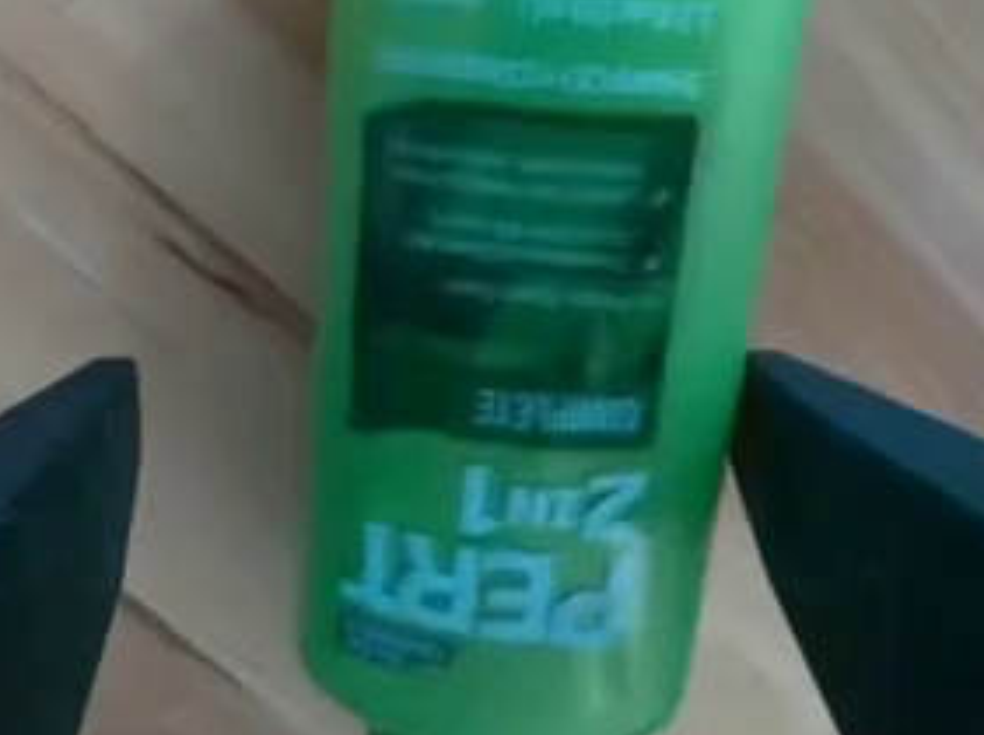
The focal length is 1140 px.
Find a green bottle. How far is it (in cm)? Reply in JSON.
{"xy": [572, 5], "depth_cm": 8.5}
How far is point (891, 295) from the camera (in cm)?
11.9
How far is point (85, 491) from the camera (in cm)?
8.7
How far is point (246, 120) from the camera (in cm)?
11.3
